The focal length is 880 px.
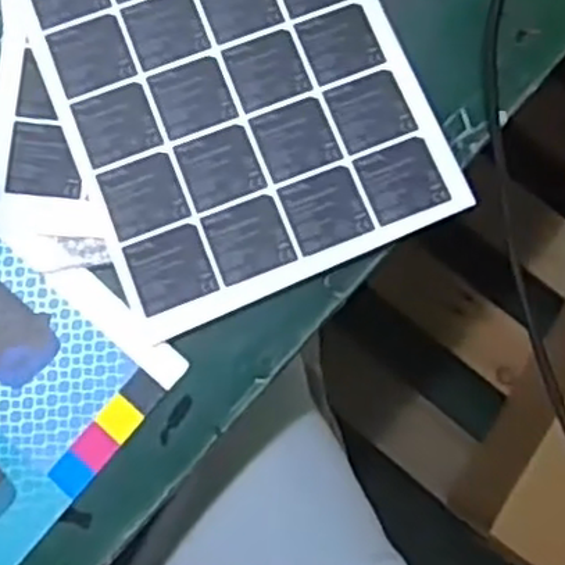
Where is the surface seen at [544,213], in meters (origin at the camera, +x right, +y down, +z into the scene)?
(0.324, -0.089, 1.123)

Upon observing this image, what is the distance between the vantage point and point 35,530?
0.434 m

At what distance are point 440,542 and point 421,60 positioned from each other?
841 millimetres

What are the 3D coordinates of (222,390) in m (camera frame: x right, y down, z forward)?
(-0.030, 0.053, 0.448)

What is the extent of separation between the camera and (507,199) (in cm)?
109.5

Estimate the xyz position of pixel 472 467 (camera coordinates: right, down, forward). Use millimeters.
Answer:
(219, 211, 1091)

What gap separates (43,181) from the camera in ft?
1.458

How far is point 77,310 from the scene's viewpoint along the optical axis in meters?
0.445

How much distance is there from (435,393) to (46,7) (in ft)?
2.507

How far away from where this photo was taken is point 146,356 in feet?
1.459

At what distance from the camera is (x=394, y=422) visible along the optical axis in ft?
3.551

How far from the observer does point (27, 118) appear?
0.444 metres

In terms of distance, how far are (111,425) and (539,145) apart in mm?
808

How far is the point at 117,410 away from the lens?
1.451 feet

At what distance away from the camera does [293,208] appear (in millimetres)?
452

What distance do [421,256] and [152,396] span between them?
68.3 centimetres

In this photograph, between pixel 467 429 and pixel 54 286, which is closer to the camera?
pixel 54 286

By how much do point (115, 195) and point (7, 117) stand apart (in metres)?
0.071

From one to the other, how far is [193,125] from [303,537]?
0.847 ft

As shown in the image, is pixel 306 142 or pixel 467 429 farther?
pixel 467 429
